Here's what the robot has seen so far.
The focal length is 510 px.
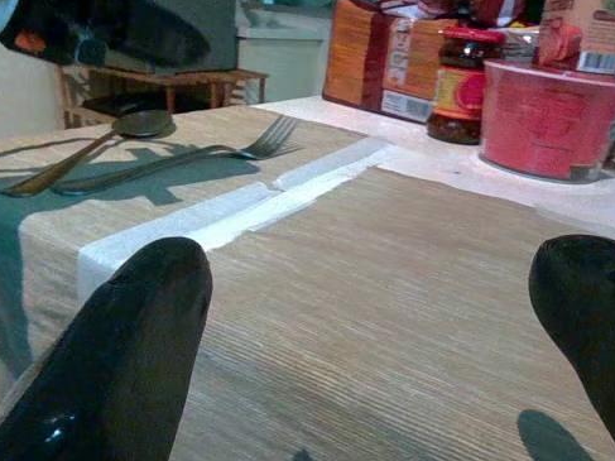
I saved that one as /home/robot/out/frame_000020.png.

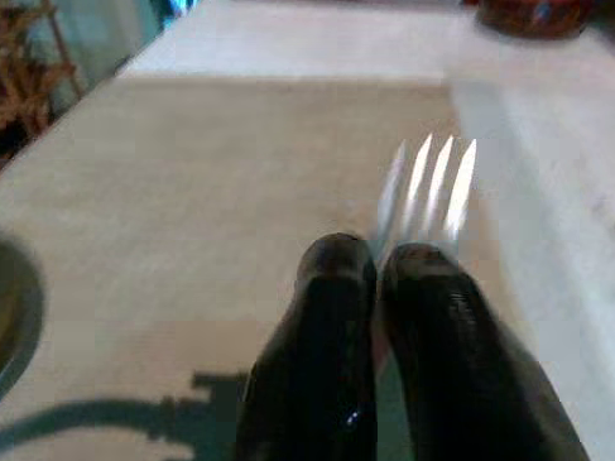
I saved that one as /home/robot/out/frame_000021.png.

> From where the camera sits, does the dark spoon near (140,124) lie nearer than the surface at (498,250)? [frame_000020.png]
No.
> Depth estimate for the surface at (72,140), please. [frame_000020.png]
It's roughly 36.1 cm from the lens.
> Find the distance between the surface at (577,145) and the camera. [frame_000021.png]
It's roughly 18.4 cm from the lens.
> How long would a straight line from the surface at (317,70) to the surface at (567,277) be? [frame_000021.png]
Roughly 16.0 cm.
